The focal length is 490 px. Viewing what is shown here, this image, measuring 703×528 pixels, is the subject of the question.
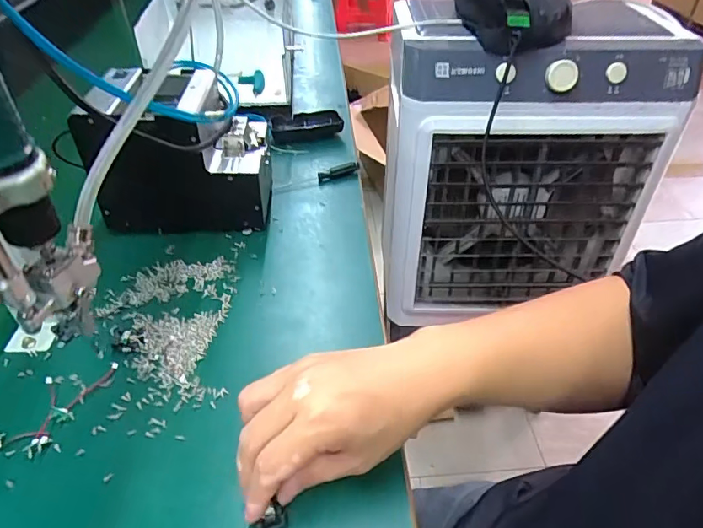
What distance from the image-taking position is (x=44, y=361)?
0.432 m

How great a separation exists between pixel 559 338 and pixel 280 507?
23.5cm

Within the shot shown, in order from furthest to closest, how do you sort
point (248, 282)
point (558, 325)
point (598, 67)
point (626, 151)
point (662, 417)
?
point (626, 151), point (598, 67), point (248, 282), point (558, 325), point (662, 417)

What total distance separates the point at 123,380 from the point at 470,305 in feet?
2.109

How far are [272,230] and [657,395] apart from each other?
1.360 feet

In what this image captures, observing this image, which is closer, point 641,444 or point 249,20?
point 641,444

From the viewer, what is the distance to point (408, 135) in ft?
2.334

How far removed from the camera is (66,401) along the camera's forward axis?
404mm

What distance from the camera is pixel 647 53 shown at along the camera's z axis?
65.4cm

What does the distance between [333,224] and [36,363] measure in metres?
0.327

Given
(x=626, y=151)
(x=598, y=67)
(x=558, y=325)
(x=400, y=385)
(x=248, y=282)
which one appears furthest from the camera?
(x=626, y=151)

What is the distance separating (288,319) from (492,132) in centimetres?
40.5

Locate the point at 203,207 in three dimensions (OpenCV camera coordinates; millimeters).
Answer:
(-165, -64, 552)

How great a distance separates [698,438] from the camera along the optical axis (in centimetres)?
23.9

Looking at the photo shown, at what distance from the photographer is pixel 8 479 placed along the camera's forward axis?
35.7 cm

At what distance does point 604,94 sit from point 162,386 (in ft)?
2.137

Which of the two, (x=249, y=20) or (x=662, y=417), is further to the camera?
(x=249, y=20)

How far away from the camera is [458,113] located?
68.2 centimetres

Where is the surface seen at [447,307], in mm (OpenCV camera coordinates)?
(177, 81, 918)

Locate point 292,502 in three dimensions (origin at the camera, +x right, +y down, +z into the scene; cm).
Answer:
(-4.2, 16.6, 34.6)

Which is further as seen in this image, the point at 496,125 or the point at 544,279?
the point at 544,279

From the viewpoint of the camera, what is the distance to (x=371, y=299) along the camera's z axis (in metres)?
0.505

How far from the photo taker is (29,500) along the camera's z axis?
1.140ft
